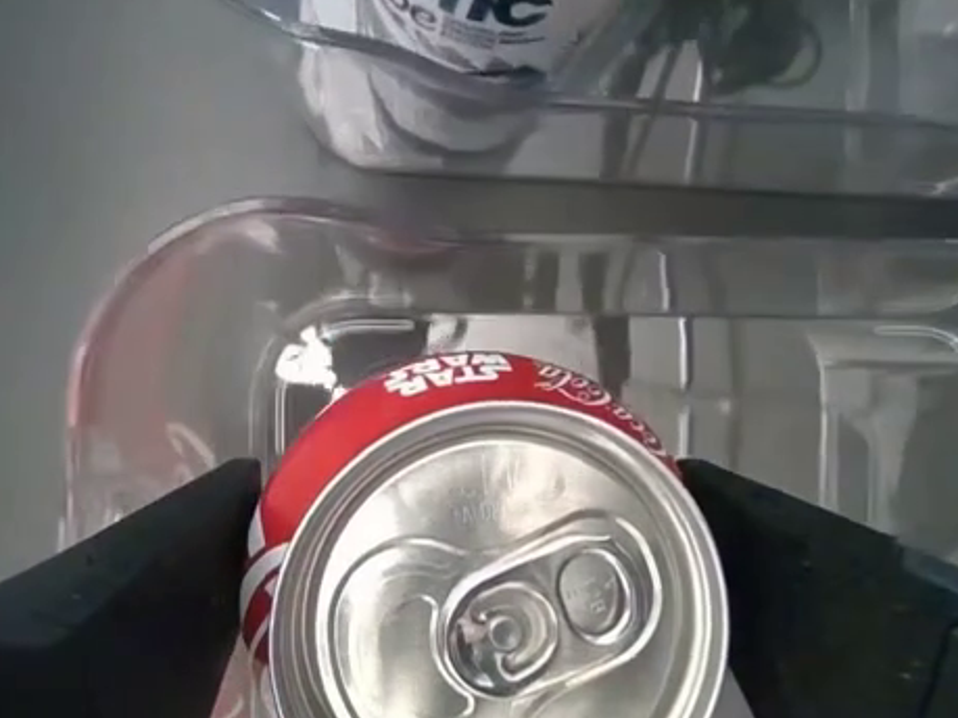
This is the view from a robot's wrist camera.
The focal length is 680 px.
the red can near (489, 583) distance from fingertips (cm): 3.3
